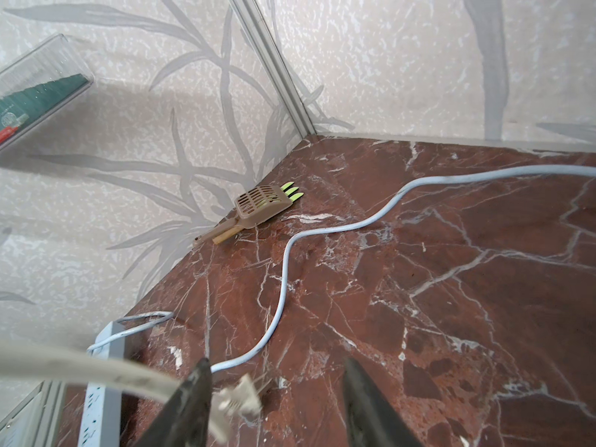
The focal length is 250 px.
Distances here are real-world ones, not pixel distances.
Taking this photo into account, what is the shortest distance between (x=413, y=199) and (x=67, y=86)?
486mm

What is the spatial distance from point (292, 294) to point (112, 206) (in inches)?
16.22

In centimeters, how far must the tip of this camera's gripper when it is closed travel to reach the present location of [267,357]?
21.6

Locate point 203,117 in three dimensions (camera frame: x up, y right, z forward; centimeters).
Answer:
(21.3, -20.4, 52.3)

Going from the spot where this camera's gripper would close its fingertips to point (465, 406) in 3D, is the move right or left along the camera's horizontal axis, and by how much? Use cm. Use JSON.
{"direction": "right", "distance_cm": 12.8}

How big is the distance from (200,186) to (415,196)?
0.437 m

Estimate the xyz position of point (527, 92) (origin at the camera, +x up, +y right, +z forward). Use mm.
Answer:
(136, 255, 309)

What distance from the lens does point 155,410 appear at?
310mm

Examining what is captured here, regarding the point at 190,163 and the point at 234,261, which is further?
the point at 190,163

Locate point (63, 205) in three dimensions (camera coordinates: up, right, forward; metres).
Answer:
(0.032, -0.438, 0.428)

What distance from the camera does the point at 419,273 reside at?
10.69 inches

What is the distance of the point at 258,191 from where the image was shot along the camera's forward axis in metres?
0.481

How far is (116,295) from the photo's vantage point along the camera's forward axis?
52.2 cm

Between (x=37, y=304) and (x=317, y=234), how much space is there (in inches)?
22.15

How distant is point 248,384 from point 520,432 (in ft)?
0.741

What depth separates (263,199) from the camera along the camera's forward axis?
0.456m

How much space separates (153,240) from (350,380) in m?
0.565

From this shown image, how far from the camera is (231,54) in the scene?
51.8 centimetres

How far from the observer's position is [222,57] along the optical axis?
20.07 inches

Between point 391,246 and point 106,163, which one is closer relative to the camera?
point 391,246

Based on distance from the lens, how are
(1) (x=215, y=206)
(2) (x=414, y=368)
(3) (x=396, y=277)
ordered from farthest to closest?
(1) (x=215, y=206)
(3) (x=396, y=277)
(2) (x=414, y=368)

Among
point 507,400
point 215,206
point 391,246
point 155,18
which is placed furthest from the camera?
point 215,206

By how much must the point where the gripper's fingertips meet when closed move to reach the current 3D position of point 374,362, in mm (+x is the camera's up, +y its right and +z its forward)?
(-67, 77, 141)

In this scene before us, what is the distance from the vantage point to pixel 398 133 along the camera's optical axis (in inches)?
18.69

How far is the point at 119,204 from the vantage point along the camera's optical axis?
479mm

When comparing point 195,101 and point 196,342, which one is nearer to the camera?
point 196,342

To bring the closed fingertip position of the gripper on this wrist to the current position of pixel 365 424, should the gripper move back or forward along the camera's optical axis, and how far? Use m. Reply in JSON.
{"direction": "back", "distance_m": 0.022}
